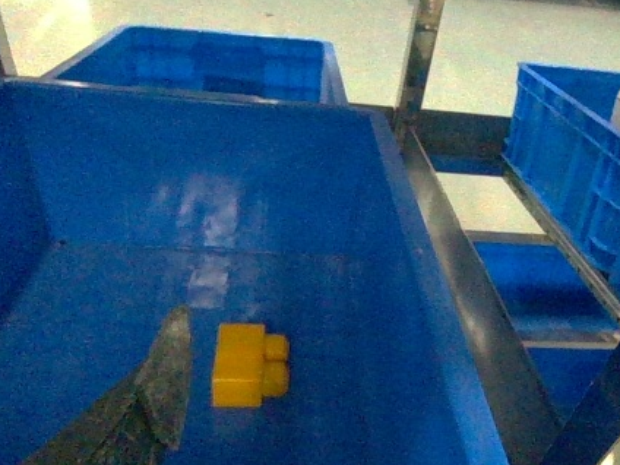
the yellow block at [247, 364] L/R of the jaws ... left
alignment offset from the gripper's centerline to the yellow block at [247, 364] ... left: 10.3 cm; down: 24.0 cm
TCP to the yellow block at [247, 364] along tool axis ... 26.5 cm
